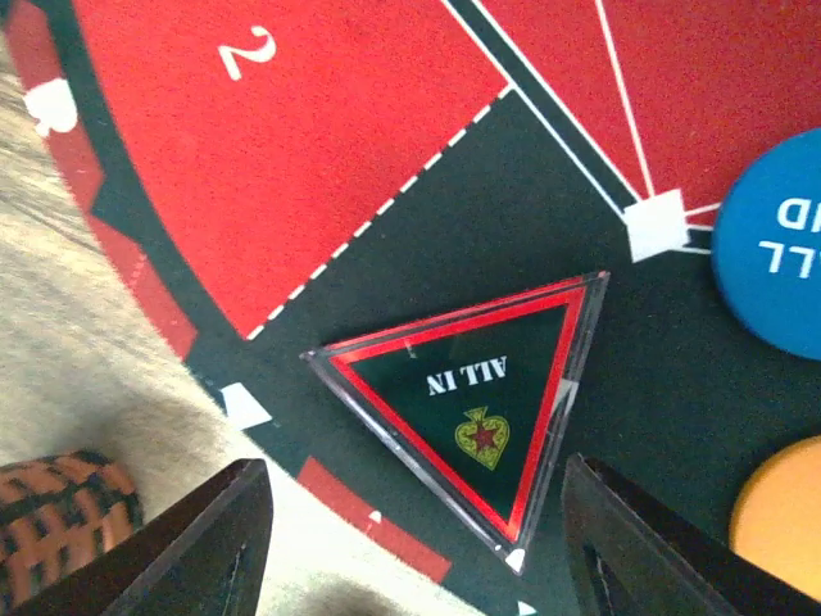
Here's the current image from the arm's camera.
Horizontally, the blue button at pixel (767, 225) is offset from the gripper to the right.
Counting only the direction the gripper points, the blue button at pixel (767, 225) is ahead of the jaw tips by 3.0 centimeters.
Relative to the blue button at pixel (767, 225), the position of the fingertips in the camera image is lower.
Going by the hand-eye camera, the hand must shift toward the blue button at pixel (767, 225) up.
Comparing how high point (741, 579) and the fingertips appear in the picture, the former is lower.
